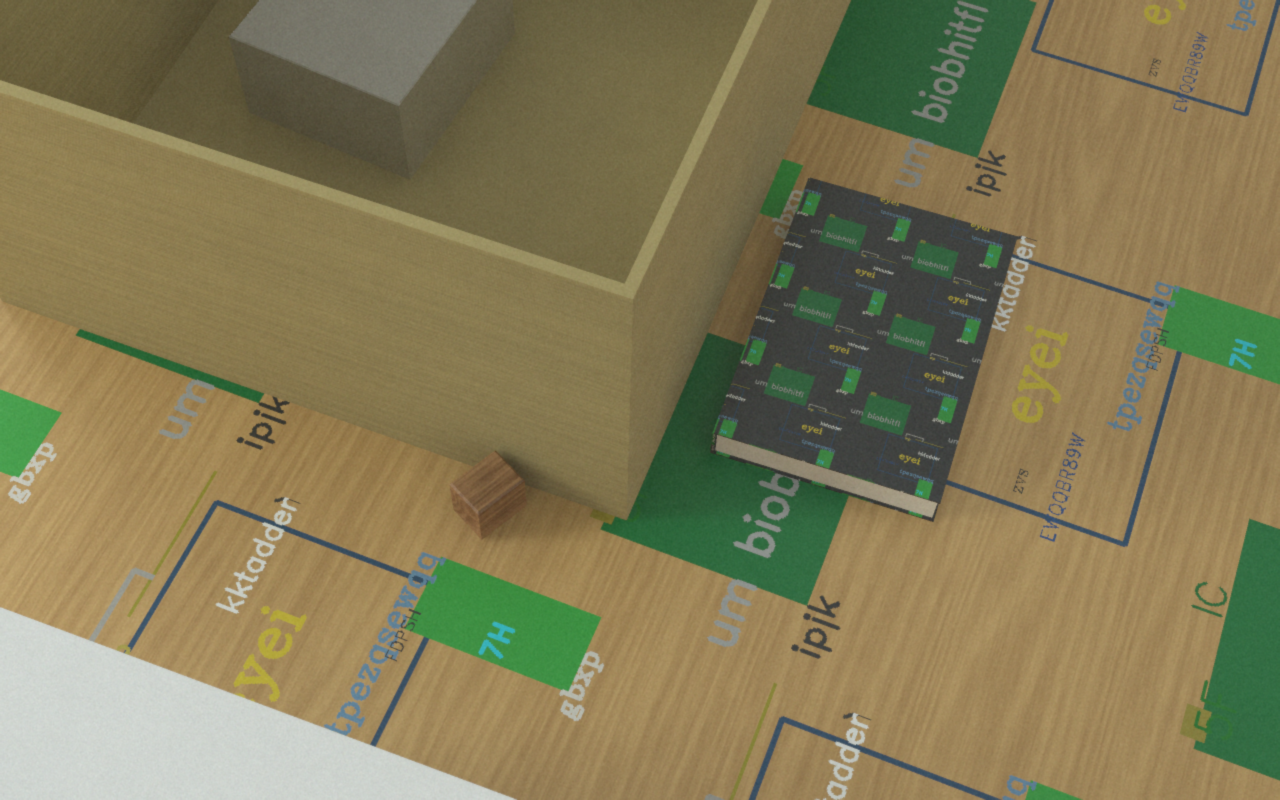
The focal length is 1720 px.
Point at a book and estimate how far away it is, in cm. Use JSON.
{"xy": [866, 349], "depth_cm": 99.2}
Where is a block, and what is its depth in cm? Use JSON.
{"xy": [488, 494], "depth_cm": 92.9}
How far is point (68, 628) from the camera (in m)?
0.92
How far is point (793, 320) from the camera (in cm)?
100.1
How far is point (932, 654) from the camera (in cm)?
92.1
